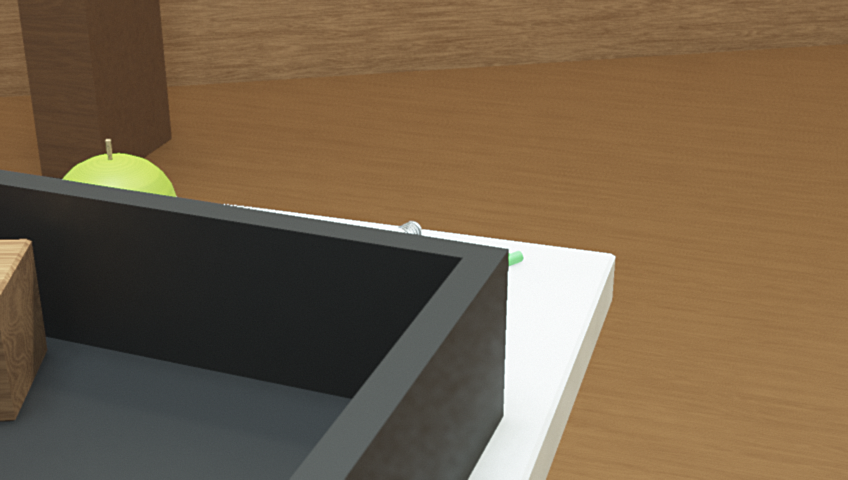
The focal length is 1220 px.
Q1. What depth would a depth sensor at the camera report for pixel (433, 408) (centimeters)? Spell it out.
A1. forty centimetres

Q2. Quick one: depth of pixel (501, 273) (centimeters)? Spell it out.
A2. forty-six centimetres

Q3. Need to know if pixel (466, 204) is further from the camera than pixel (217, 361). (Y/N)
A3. Y

